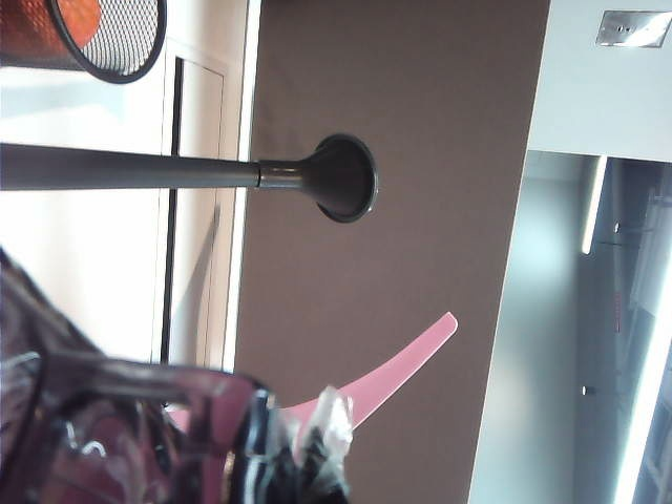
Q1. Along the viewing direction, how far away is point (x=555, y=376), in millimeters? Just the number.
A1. 4251

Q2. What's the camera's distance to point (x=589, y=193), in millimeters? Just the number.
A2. 4122

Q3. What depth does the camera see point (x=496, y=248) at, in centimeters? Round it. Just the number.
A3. 52

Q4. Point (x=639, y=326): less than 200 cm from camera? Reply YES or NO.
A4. NO

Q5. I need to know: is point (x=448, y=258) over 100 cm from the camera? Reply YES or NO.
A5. NO

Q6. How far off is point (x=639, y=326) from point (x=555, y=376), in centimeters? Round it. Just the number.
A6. 99

